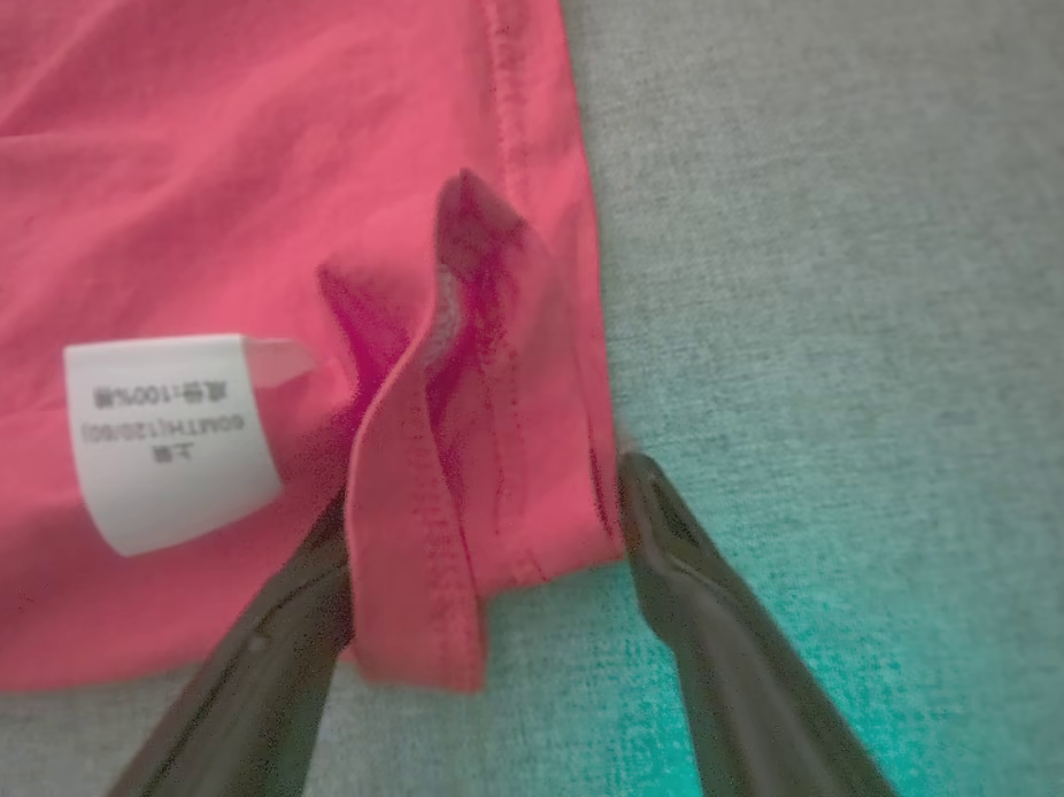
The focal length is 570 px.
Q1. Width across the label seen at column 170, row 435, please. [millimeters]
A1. 25 mm

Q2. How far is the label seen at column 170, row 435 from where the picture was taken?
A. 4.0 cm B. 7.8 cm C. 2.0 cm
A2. B

